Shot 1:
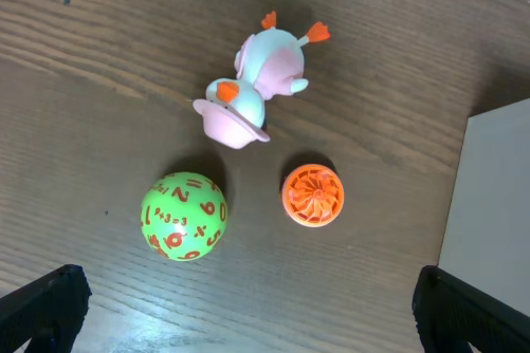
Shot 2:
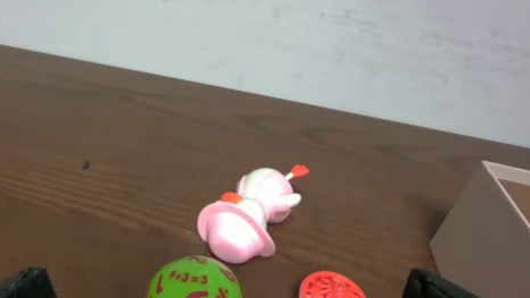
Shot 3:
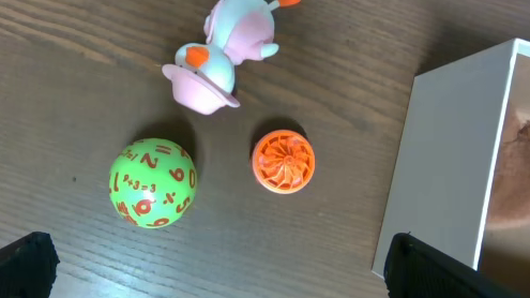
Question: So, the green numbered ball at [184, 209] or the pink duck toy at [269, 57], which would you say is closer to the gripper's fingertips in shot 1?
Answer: The green numbered ball.

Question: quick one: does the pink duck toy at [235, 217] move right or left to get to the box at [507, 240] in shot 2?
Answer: Right.

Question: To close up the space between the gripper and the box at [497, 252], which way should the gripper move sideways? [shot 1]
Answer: Right.

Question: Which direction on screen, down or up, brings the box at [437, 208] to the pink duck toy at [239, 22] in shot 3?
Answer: Up.

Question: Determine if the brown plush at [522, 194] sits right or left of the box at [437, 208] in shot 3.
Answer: Right.

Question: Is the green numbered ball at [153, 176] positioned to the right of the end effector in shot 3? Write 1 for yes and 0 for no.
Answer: 0

